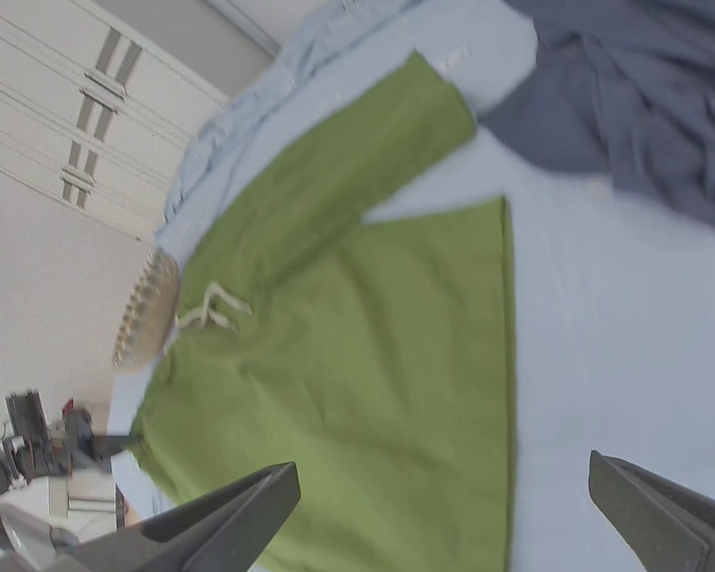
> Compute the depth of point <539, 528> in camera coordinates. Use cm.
10.1 centimetres
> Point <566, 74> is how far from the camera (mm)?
185 millimetres
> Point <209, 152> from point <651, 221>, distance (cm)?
106.7 centimetres
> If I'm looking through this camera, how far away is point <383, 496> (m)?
0.154 metres
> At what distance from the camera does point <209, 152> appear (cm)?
91.5 centimetres
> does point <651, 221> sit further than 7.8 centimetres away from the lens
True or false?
True
